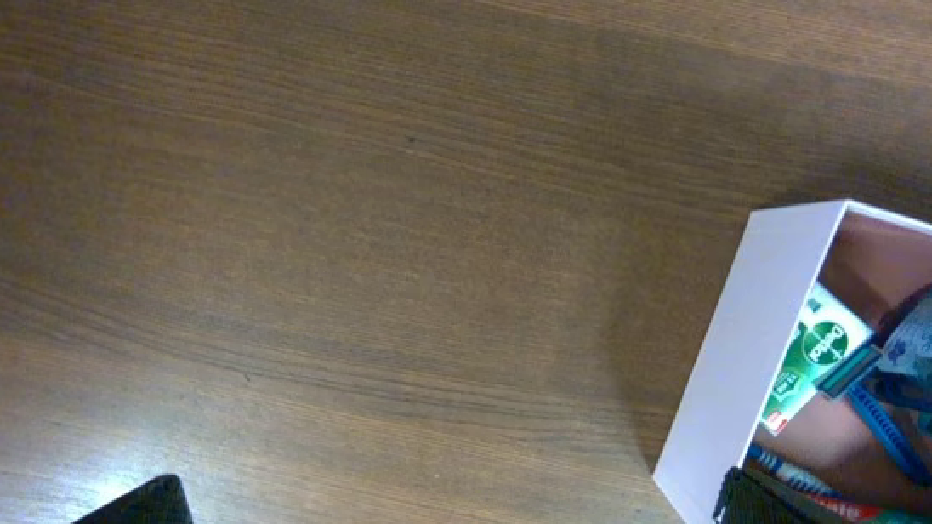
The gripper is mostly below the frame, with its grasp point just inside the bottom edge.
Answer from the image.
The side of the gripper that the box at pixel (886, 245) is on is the right.
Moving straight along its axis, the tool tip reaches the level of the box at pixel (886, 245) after 26 centimeters.
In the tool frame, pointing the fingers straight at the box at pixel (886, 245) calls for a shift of 27 centimeters right and 5 centimeters down.
